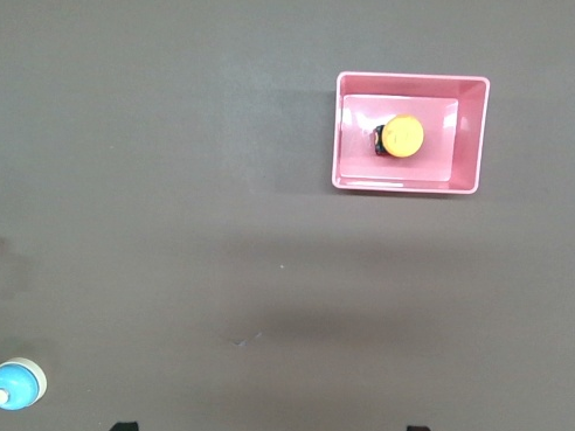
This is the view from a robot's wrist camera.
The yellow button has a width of 4 cm.
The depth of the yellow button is 42 cm.
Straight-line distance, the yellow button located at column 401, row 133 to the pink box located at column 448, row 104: 11 cm.
